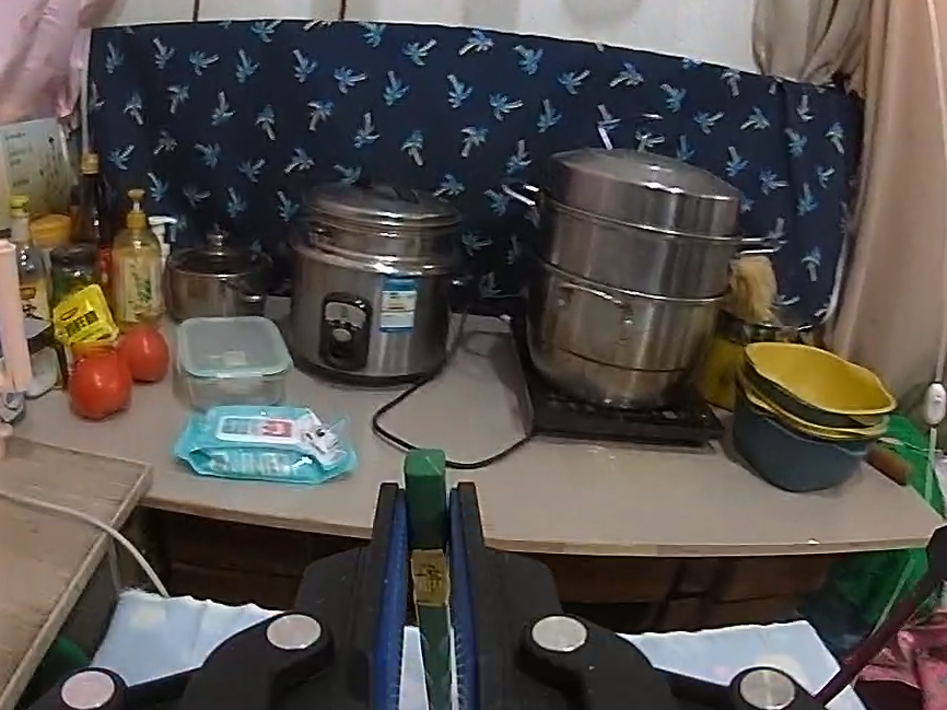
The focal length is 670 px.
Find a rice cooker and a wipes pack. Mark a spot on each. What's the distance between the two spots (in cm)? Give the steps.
Rice cooker: pixel (375, 297), depth ≈ 89.9 cm
Wipes pack: pixel (262, 442), depth ≈ 71.9 cm
Offset across the image ≈ 20.1 cm
Depth offset = 89.9 − 71.9 = 18.0 cm
Distance = √(offset across the image² + depth offset²) = √(20.1² + 18.0²) = 27.0 cm
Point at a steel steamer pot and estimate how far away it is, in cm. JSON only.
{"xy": [634, 306], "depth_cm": 82.1}
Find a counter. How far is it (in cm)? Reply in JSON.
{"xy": [644, 503], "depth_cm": 75.1}
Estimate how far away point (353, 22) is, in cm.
103.9
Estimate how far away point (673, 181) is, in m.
0.782
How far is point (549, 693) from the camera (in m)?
0.070
